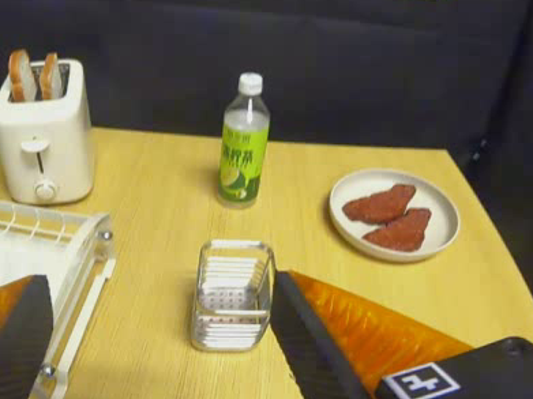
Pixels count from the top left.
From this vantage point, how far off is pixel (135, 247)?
about 0.544 metres
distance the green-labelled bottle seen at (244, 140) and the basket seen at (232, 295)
about 0.221 metres
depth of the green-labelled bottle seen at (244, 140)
about 0.560 metres
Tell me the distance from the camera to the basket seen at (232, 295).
about 0.483 metres
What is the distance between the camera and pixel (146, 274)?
about 0.512 metres
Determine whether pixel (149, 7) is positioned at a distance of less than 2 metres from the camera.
yes
